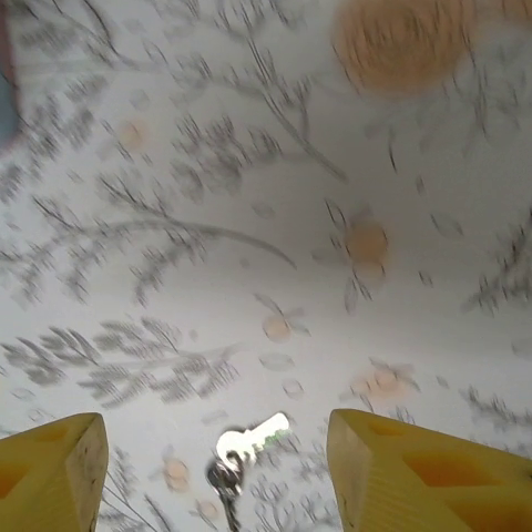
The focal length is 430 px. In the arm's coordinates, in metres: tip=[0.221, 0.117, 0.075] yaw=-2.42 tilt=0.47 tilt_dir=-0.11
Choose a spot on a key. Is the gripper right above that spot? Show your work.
Key: pixel (251, 437)
Where the gripper would land: (274, 348)
Gap right in the picture ≈ -0.009 m
Gap up in the picture ≈ -0.036 m
Picture right, in the arm's axes = (cos(yaw), sin(yaw)) = (cos(-2.42), sin(-2.42)) = (-0.751, -0.661)
Picture up, in the arm's axes = (-sin(yaw), cos(yaw)) = (0.661, -0.751)
Move = gap right × picture right + gap up × picture up = -0.009 × (-0.751, -0.661) + (-0.036) × (0.661, -0.751) = (-0.017, 0.033) m
Goal = tip + move = (0.221, 0.117) + (-0.017, 0.033) = (0.204, 0.150) m
Distance to move = √((-0.017)² + 0.033²) = 0.037 m
Lined up (within 0.02 m)? 0.037 ≥ 0.02, so no
